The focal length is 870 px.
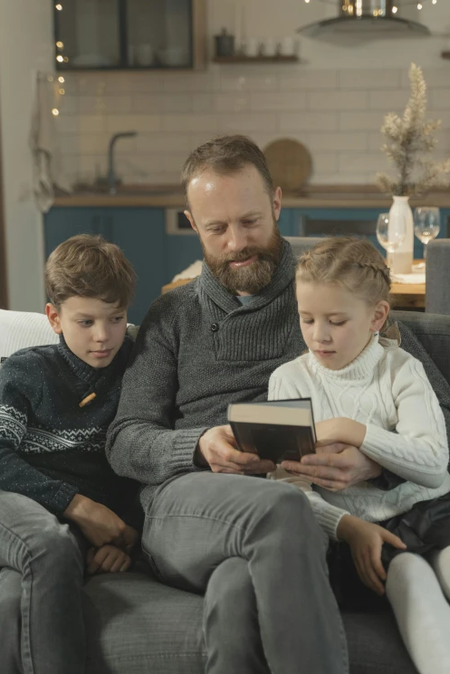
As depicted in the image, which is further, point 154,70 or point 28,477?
point 154,70

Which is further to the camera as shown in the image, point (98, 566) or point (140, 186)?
point (140, 186)

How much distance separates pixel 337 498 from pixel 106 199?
3673mm

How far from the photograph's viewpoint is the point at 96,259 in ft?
6.11

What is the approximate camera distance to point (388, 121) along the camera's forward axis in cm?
308

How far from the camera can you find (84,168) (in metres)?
5.62

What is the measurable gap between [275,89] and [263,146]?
356 millimetres

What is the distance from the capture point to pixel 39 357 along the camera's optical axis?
187 cm

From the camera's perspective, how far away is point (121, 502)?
6.32ft

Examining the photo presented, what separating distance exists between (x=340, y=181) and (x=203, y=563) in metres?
4.20

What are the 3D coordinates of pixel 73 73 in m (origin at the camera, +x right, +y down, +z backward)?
(-0.95, -1.66, -5.44)

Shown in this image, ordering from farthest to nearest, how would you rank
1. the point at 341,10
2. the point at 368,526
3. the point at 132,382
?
1. the point at 341,10
2. the point at 132,382
3. the point at 368,526

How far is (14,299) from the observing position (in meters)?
4.90

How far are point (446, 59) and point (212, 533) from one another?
14.4 ft

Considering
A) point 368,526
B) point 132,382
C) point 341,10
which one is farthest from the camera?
point 341,10

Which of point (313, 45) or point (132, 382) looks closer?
point (132, 382)

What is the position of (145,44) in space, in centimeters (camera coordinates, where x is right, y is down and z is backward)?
(-48, -176, -521)

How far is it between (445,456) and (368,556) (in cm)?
24

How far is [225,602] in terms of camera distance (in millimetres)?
1405

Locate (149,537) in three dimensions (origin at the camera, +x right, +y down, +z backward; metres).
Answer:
(-0.14, 0.39, -1.67)

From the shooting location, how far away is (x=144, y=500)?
5.87ft

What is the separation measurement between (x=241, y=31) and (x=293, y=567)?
15.0 ft

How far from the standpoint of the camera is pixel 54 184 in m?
5.23
